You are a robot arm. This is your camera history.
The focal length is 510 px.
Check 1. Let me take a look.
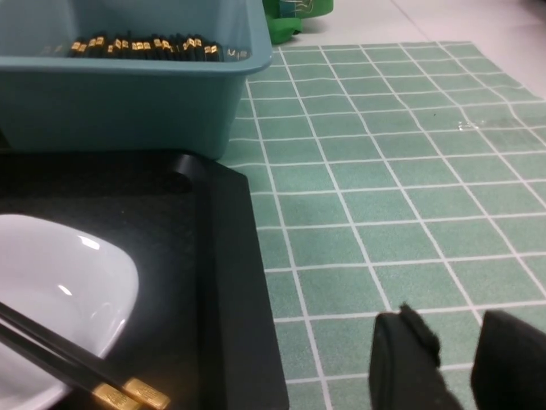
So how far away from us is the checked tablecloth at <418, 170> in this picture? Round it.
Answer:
0.42 m
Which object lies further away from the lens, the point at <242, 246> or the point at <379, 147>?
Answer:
the point at <379, 147>
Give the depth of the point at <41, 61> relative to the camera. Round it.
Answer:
0.33 m
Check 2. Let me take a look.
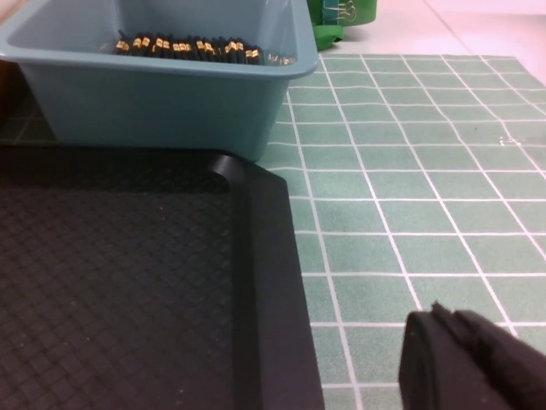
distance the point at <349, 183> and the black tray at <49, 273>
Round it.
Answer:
0.23 m
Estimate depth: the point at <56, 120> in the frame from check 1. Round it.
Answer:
0.37 m
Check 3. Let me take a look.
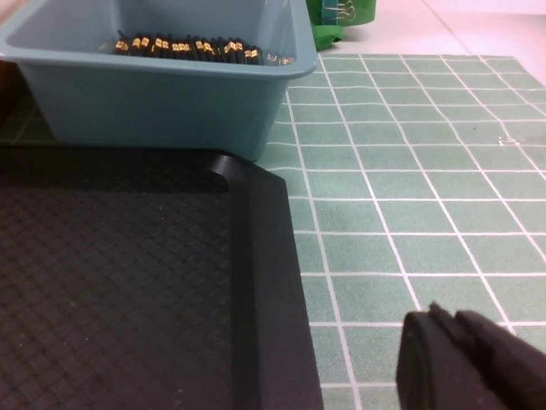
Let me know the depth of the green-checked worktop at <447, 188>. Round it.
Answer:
0.41 m
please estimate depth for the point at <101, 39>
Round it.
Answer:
0.55 m
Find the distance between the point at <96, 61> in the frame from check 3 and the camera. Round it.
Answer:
0.33 m
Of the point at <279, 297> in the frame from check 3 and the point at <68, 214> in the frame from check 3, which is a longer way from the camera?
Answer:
the point at <68, 214> in the frame from check 3
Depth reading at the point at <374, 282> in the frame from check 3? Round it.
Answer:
0.32 m
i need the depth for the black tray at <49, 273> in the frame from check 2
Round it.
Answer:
0.30 m
